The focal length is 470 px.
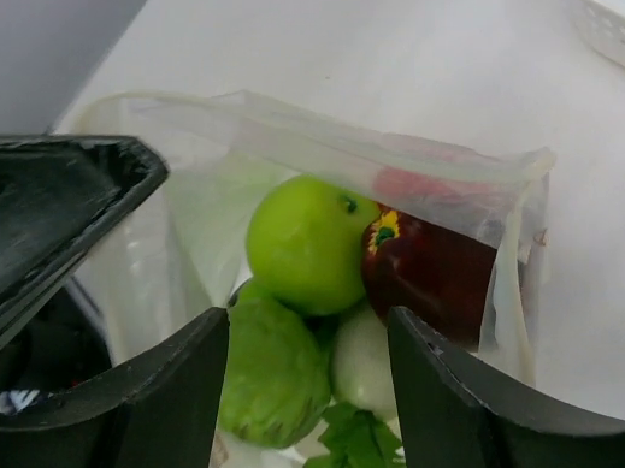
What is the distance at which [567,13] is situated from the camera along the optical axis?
34.2cm

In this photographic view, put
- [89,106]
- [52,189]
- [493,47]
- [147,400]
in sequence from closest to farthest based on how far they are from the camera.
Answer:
[147,400], [52,189], [493,47], [89,106]

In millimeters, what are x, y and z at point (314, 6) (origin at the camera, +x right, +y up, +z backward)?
(2, 209, -440)

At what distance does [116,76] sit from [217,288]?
296 mm

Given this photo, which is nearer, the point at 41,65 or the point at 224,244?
the point at 224,244

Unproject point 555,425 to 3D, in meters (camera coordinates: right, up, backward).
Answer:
(0.033, -0.026, -0.063)

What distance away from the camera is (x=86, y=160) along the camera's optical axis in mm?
117

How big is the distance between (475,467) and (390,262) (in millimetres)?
158

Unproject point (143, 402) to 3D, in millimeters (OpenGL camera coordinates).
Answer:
(-28, -28, -77)

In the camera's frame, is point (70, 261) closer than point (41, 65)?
Yes

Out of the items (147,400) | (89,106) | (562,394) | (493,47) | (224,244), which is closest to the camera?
(147,400)

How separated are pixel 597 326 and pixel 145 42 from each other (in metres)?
0.511

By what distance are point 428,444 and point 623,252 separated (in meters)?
0.256

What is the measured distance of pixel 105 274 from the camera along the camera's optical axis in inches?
18.27

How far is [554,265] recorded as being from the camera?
30.2 centimetres

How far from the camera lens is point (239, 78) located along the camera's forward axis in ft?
1.496

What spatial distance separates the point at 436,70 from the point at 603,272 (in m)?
0.194

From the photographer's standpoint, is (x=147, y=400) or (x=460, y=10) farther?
(x=460, y=10)

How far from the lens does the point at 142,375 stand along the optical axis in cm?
8.9

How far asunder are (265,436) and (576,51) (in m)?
0.326

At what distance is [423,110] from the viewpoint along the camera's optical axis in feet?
1.210

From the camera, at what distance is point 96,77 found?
54.9cm

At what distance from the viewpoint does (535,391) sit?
8.4cm
